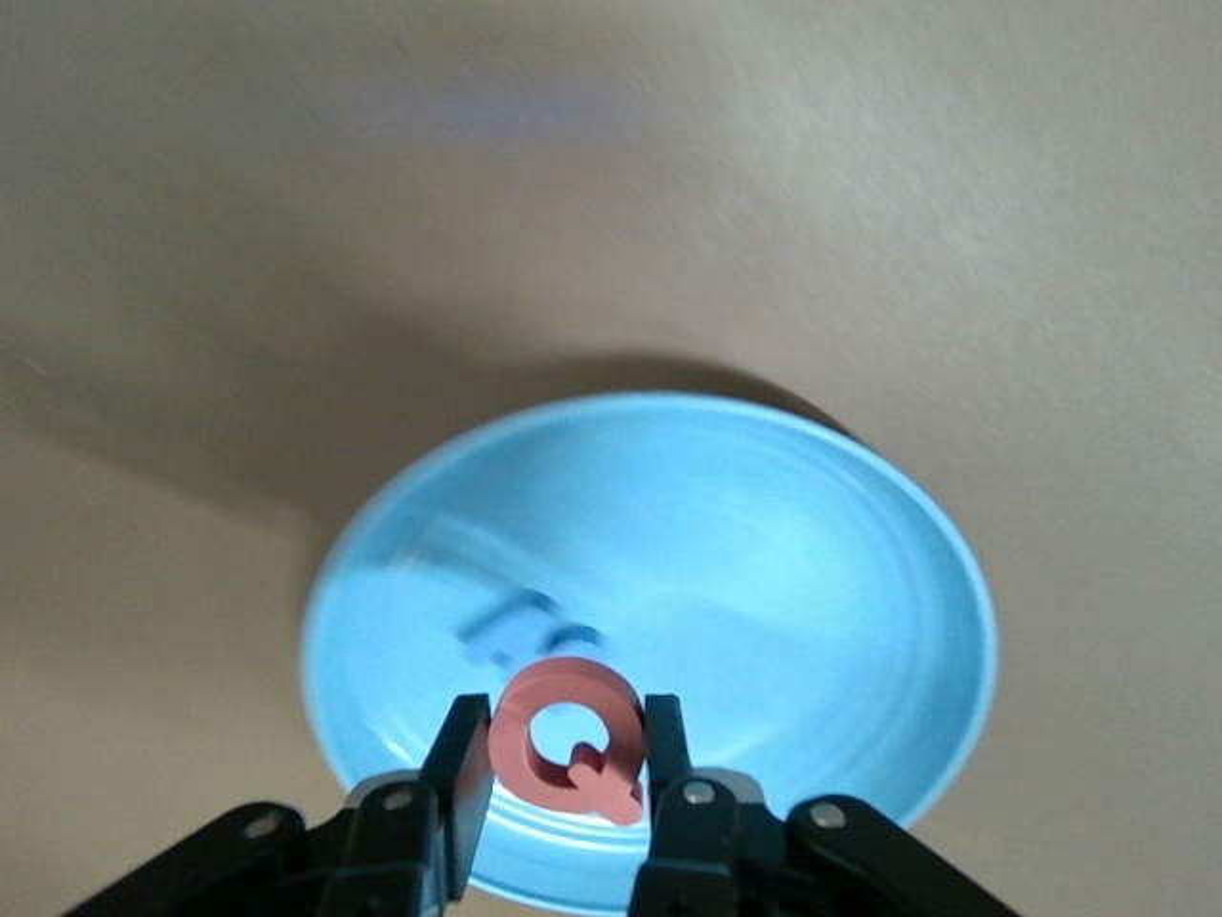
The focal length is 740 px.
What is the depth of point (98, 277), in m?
0.180
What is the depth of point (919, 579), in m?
0.203
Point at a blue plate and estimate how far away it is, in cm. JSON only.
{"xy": [718, 549], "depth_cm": 20.9}
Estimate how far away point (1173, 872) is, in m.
0.280
